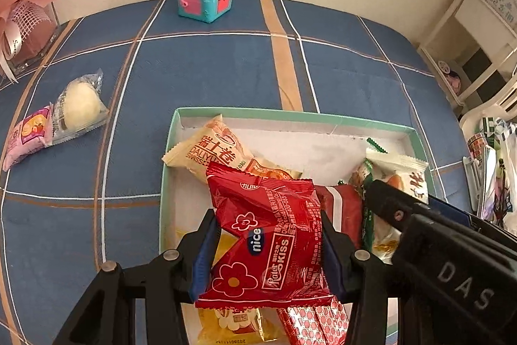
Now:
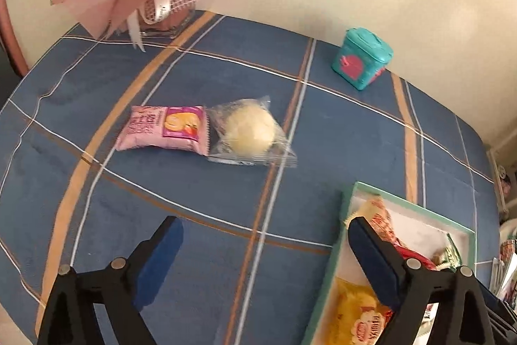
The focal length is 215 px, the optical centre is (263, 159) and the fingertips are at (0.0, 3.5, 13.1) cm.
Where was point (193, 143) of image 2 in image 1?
[40, 138]
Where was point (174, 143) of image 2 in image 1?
[31, 145]
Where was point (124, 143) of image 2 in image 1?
[7, 162]
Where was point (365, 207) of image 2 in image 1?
[197, 135]
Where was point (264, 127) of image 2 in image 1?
[77, 98]
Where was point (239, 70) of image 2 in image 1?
[85, 58]
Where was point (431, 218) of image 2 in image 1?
[329, 123]
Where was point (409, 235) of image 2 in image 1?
[298, 153]
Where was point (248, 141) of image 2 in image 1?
[68, 116]
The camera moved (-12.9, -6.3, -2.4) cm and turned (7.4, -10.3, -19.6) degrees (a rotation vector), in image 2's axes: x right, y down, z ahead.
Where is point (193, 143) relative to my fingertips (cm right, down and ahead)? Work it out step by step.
Same point in image 1: (40, 138)
Lens distortion: too large to triangulate
Depth ≈ 20.8 cm
Right of the camera ≈ -7.0 cm
Down from the camera ≈ -1.6 cm
Offset = (right, down, depth) − fingertips = (-7.0, -1.6, 20.8) − (0.0, 3.5, 13.1) = (-7.0, -5.1, 7.7) cm
Between the fingers? no
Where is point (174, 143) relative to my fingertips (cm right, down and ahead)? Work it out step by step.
Same point in image 1: (31, 145)
Lens distortion: too large to triangulate
Depth ≈ 20.6 cm
Right of the camera ≈ -9.1 cm
Down from the camera ≈ -1.6 cm
Offset = (right, down, depth) − fingertips = (-9.1, -1.6, 20.6) − (0.0, 3.5, 13.1) = (-9.1, -5.1, 7.5) cm
Between the fingers? no
